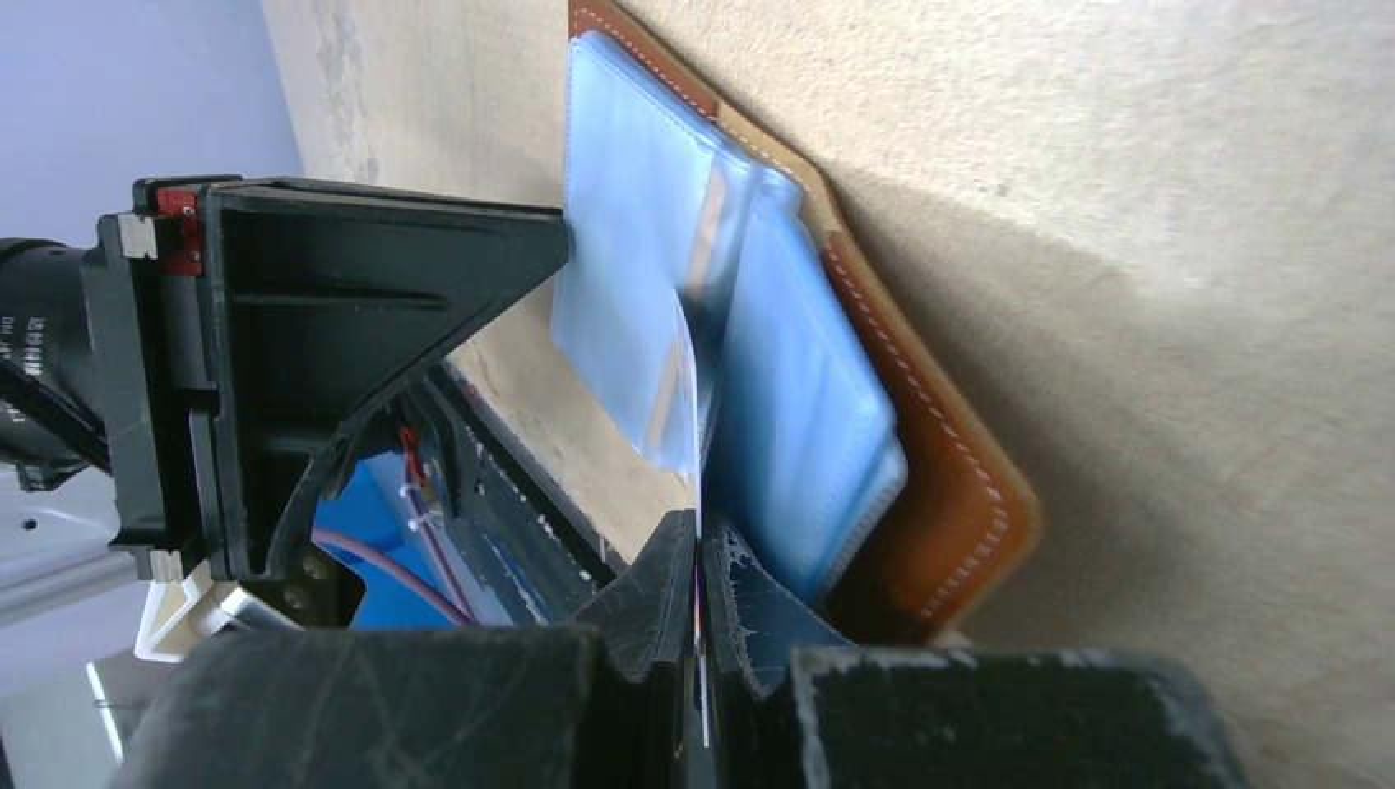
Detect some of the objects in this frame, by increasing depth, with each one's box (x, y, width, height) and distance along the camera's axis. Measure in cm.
1. brown leather wallet: [569, 0, 472, 643], 10.9 cm
2. light blue cloth: [551, 31, 355, 572], 15.2 cm

